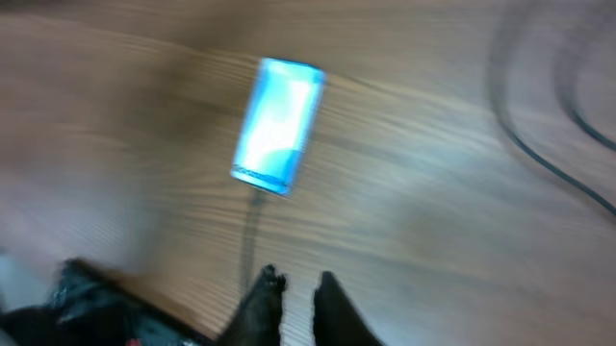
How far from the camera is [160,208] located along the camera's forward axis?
440mm

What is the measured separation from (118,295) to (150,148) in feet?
0.689

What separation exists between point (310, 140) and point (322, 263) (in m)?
0.144

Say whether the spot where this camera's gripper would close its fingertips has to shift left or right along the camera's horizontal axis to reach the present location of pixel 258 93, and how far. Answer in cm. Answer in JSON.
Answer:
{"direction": "left", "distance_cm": 5.8}

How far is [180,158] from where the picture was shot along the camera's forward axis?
1.416 ft

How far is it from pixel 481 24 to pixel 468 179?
159 millimetres

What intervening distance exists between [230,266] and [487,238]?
0.296 meters

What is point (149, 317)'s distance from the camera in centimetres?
41.4

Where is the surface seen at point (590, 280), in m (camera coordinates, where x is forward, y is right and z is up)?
(0.279, 0.256, -0.098)

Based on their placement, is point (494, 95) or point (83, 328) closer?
point (494, 95)

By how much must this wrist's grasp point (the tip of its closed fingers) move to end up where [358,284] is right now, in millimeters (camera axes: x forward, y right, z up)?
(251, 59, -90)

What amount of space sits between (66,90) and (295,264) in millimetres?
479

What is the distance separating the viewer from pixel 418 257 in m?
0.327

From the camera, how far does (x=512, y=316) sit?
29.7 cm

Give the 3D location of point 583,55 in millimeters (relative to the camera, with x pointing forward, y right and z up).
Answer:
(287, 258, 108)

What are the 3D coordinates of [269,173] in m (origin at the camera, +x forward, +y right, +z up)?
(0.378, -0.044, -0.002)

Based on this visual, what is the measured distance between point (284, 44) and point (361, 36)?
9.6 centimetres

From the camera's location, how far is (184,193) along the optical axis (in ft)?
1.401

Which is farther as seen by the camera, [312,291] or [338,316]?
[312,291]

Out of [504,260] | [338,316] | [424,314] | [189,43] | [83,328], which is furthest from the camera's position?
[189,43]

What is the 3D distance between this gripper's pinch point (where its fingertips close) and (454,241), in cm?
27.1

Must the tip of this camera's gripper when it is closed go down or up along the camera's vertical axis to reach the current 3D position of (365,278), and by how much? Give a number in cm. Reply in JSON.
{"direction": "down", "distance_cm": 8.3}

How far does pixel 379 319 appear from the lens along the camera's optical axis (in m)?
0.337

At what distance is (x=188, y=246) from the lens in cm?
42.1

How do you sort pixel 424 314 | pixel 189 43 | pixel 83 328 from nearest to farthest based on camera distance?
pixel 424 314 → pixel 83 328 → pixel 189 43

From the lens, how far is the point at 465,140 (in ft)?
1.040

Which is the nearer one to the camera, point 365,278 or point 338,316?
point 338,316
